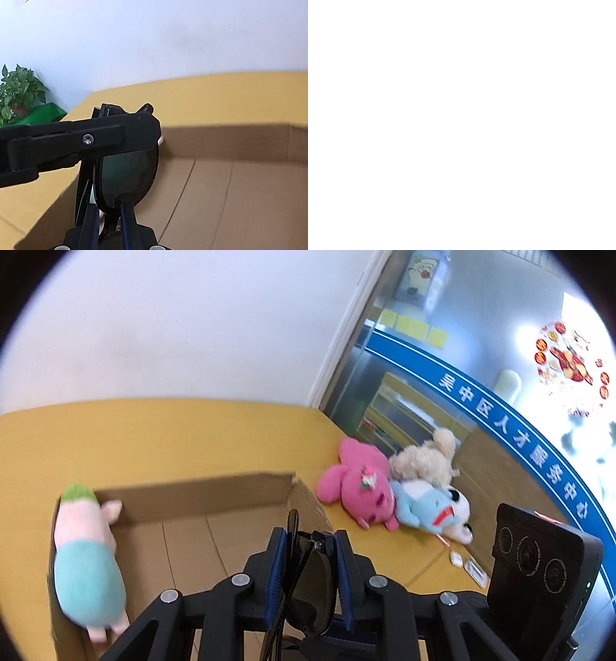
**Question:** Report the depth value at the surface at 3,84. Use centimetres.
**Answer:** Roughly 111.4cm.

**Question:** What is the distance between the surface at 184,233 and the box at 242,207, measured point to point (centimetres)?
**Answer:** Roughly 10.5cm.

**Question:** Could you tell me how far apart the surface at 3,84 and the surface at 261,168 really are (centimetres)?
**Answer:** Roughly 141.6cm.

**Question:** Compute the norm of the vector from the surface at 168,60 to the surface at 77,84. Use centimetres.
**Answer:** Roughly 54.4cm.

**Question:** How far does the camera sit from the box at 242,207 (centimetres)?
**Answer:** Roughly 31.4cm.

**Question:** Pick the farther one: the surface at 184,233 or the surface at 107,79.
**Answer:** The surface at 107,79.

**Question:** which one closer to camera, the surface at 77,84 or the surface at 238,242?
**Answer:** The surface at 238,242.

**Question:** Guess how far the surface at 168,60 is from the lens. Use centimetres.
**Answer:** Roughly 87.8cm.

